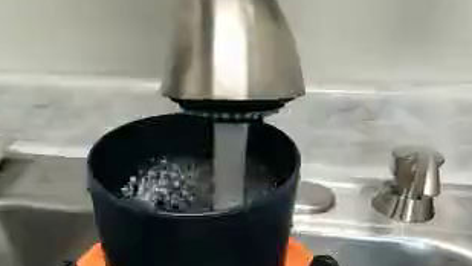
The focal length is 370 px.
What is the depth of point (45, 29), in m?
0.444
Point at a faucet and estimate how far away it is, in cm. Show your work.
Position in the image: (408, 194)
Edges: (399, 221), (419, 147)
Size in the image = sqrt((419 - 399)^2 + (221 - 147)^2) = 77 px
Actual size: about 6.9 cm
Distance = focal length * actual size / size in the image = 370 * 6.9 / 77 = 33.2 cm
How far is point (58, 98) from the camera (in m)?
0.458
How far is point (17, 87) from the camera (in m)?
0.463
